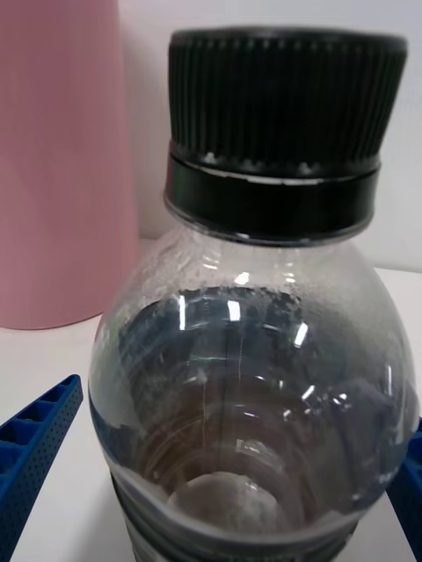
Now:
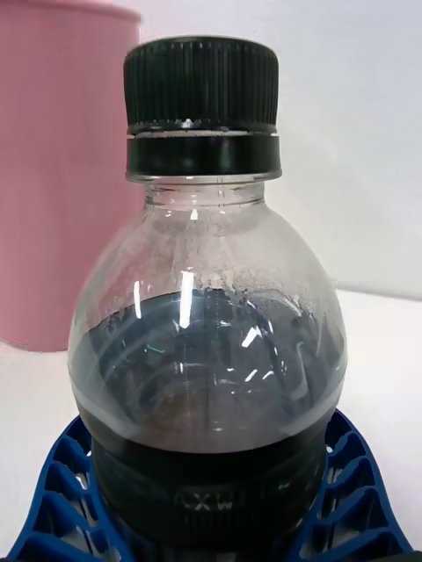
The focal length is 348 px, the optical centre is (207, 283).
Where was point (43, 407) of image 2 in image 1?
[29, 386]
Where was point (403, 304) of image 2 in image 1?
[399, 275]
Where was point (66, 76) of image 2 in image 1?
[36, 23]
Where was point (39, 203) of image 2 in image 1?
[15, 169]
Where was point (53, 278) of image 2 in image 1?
[35, 251]
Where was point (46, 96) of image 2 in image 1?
[14, 46]
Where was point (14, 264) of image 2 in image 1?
out of view
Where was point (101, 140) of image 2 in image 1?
[80, 99]
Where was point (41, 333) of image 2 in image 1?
[26, 310]
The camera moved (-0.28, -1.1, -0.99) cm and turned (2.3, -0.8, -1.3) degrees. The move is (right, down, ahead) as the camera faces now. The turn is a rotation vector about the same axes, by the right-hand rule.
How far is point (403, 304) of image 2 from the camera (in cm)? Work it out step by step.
Same point in image 1: (399, 275)
Lens distortion: small
Corrected for the turn = (399, 275) rotated by (-2.3, 0.8, 1.3) degrees = (405, 293)
Disparity in y = 293 - 304 = -11 px
Pixels from centre = 293 - 283 = 10 px
Depth = (focal length * move down - pixels from centre * move ahead) / disparity = (348 * (-1.1) - 10 * (-0.99)) / (-11) = (-382.8 - (-9.9)) / (-11) = -372.9 / (-11) = 33.9 cm
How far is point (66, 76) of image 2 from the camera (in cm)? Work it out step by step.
Same point in image 1: (36, 23)
Lens distortion: too large to triangulate
Depth by eye ≈ 18.0 cm
